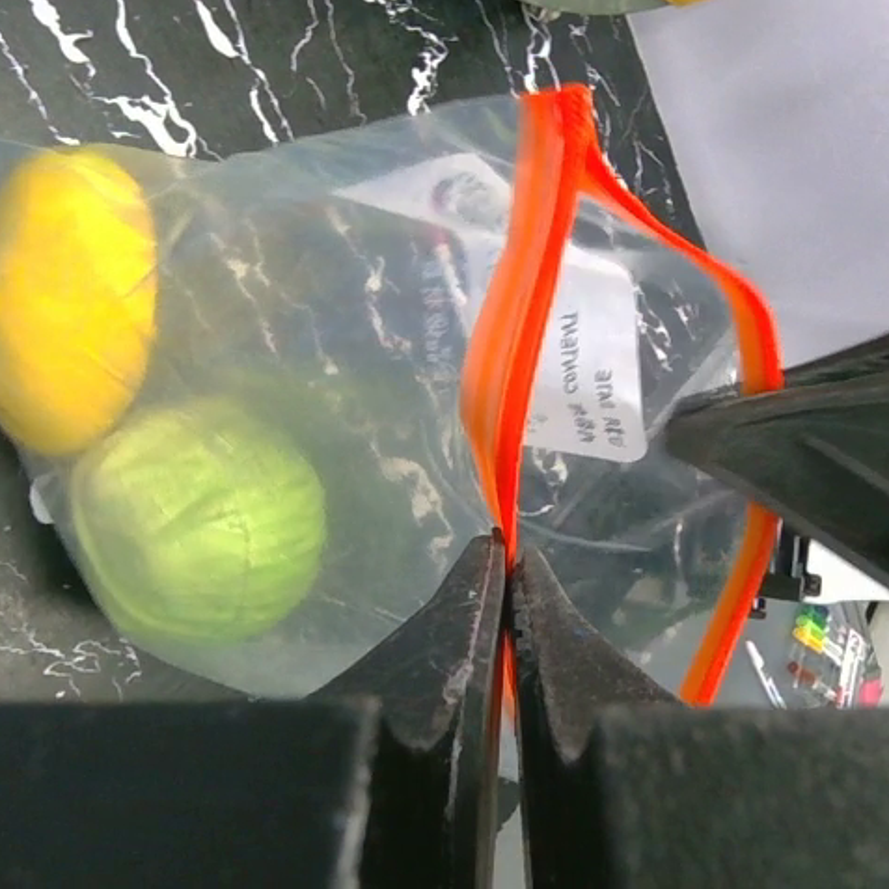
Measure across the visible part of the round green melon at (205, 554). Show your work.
True span: about 7.4 cm
Edges: (178, 407), (222, 639)
Apparent span = sqrt((222 - 178)^2 + (639 - 407)^2) = 236 px
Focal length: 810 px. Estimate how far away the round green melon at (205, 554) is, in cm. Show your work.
Distance from the camera = focal length * true span / apparent span = 810 * 7.4 / 236 = 25.4 cm
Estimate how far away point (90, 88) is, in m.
0.336
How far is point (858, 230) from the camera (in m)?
0.665
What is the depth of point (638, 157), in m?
0.628
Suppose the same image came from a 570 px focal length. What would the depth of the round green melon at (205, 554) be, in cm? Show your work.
Distance from the camera = focal length * true span / apparent span = 570 * 7.4 / 236 = 17.9 cm
